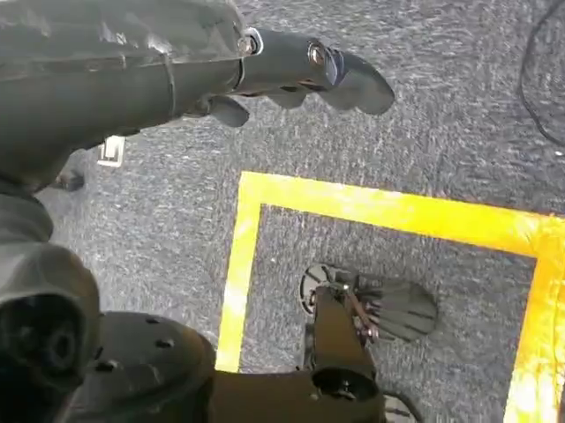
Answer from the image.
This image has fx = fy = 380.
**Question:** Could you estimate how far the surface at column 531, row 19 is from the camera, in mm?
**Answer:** 503 mm

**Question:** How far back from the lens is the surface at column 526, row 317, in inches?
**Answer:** 19.6 in

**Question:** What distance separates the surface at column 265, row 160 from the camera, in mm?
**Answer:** 742 mm

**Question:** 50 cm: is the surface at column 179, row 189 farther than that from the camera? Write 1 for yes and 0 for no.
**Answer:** 1

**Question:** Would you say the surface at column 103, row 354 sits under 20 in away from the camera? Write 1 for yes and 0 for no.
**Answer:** 1

